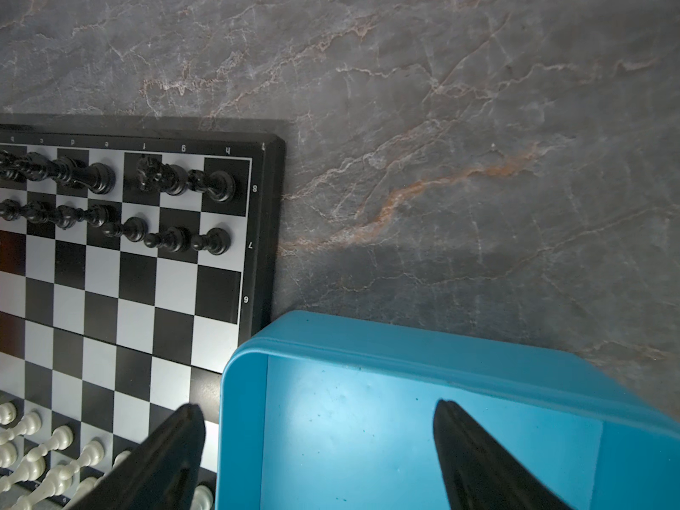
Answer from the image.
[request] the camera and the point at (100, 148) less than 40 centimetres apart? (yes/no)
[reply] Yes.
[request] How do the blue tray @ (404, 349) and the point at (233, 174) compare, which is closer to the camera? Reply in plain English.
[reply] It looks like the blue tray @ (404, 349) is nearer.
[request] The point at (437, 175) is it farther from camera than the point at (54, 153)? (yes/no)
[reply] No.
